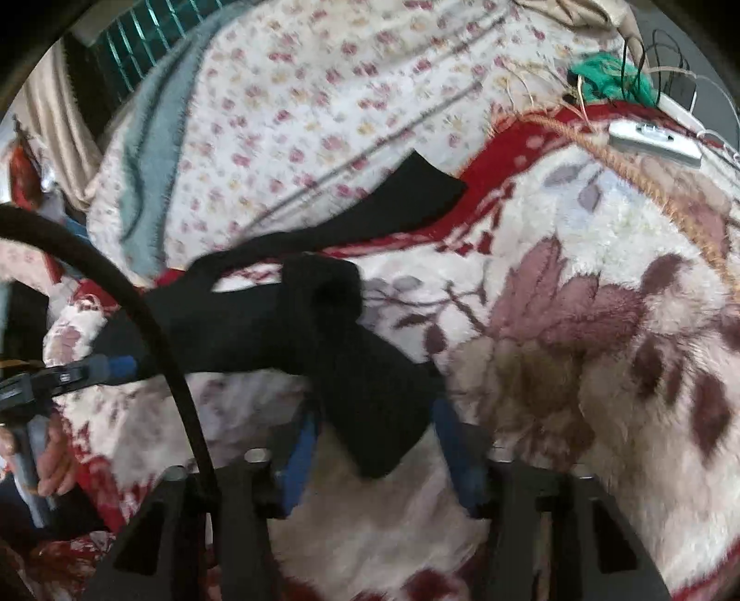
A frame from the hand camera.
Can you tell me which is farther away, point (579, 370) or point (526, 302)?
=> point (526, 302)
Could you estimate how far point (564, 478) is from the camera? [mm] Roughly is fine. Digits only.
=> 62
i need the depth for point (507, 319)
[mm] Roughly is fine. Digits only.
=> 186
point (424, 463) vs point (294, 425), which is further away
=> point (424, 463)
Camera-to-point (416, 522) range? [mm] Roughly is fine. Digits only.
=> 118
